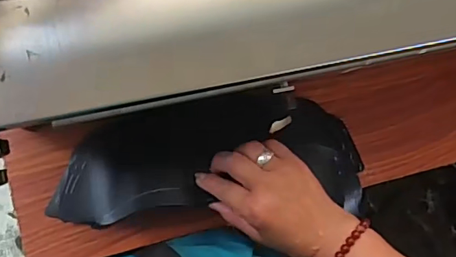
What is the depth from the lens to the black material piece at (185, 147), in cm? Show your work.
Opposite edges: (59, 183), (363, 167)
Actual span across the view ≈ 32.6 cm
Apparent span = √((363 − 59)² + (183 − 167)²) = 304 px
Focal length ≈ 490 px
Distance = focal length × actual span ÷ apparent span = 490 × 32.6 ÷ 304 = 52.5 cm
